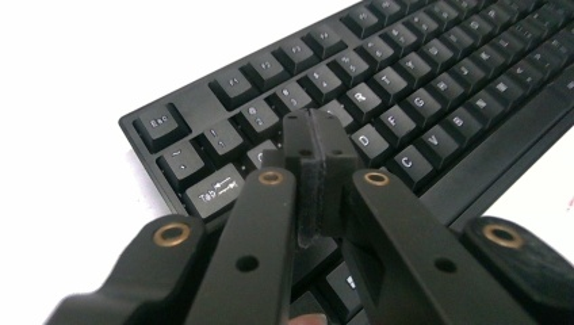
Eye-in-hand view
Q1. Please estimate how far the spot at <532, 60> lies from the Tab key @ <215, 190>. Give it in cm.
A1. 18.6

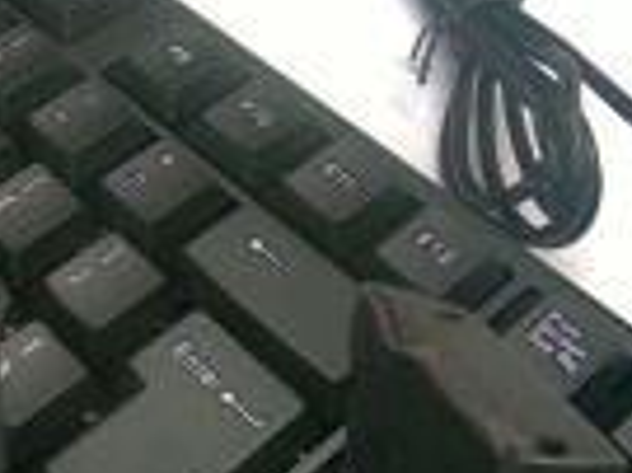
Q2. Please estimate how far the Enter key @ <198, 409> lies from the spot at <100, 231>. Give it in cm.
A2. 3.6

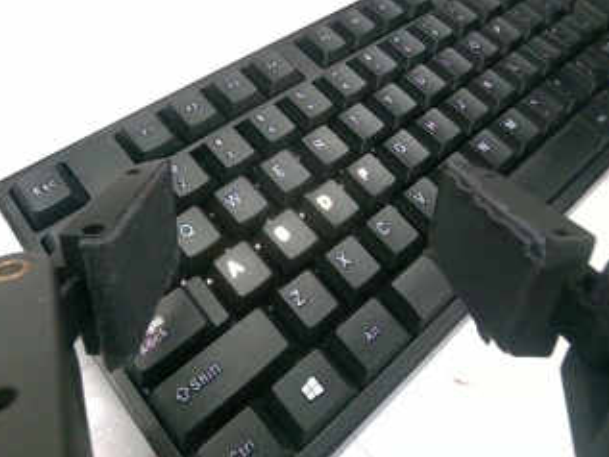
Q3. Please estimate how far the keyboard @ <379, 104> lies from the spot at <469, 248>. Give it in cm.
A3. 8.9

